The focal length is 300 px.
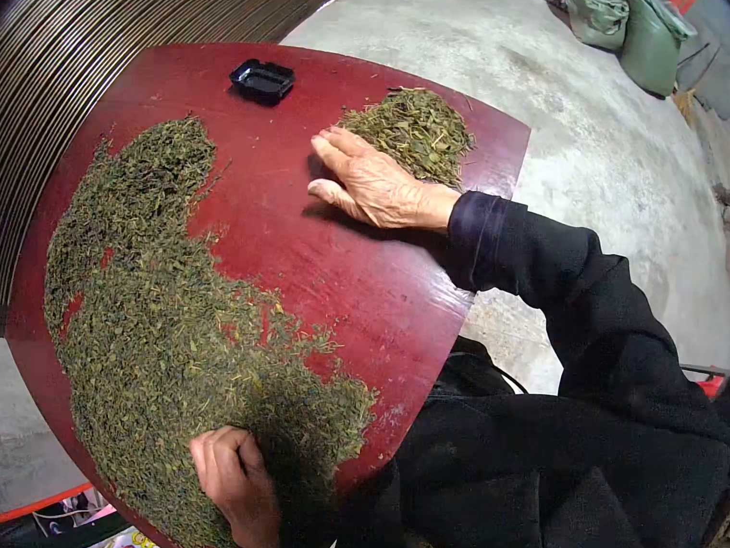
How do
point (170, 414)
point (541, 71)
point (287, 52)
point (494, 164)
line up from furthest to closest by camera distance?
point (541, 71)
point (287, 52)
point (494, 164)
point (170, 414)

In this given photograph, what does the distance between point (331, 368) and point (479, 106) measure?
380 mm

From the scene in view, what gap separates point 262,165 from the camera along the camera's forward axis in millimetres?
337

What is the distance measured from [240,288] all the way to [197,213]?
0.399 ft

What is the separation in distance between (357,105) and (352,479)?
0.451 metres

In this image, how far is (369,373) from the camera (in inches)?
11.43

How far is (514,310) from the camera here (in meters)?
0.839

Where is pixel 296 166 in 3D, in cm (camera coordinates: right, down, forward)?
(-8.3, -13.0, 33.5)

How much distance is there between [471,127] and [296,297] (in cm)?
30.0

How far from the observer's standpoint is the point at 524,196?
964 mm

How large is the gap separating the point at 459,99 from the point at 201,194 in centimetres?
36.6

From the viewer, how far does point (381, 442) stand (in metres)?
0.276

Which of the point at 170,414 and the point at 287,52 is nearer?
the point at 170,414

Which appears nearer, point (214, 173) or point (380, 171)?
point (380, 171)

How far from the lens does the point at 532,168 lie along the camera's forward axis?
95.7 cm

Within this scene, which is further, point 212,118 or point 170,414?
point 212,118

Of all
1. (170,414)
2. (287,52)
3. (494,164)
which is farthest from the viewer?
(287,52)

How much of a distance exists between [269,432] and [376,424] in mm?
115

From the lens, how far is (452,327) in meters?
0.293

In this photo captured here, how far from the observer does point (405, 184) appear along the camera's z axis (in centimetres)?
27.1

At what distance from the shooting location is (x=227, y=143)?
0.344m

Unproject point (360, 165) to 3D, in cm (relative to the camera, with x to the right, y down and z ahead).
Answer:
(-0.5, -10.1, 26.5)

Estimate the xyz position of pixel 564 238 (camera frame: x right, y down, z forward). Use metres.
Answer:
(0.177, -0.032, 0.218)
